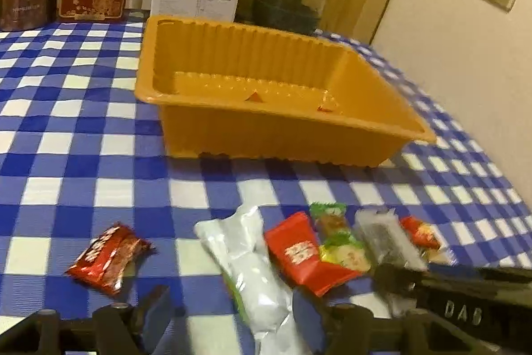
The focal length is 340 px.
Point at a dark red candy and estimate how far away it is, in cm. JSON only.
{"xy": [108, 258], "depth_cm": 17.9}
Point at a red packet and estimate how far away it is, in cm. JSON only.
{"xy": [302, 253], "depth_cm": 19.7}
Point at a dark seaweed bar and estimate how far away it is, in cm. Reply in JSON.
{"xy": [383, 235], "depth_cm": 23.4}
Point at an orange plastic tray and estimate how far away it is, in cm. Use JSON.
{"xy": [383, 109], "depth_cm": 33.7}
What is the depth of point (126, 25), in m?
0.463
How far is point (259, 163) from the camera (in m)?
0.288
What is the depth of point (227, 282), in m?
0.195
